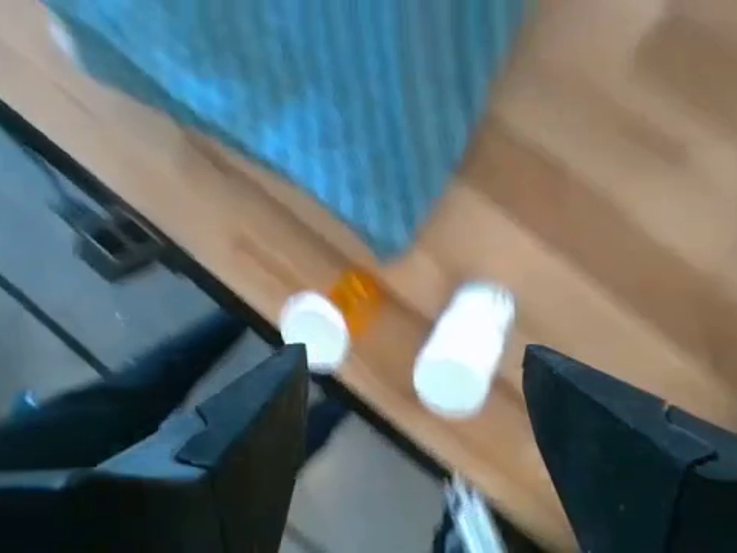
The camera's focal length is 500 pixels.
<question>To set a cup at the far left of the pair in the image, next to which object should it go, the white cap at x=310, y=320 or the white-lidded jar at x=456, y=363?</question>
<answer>the white cap</answer>
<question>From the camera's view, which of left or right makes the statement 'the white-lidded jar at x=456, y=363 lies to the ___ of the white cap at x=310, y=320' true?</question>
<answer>right</answer>
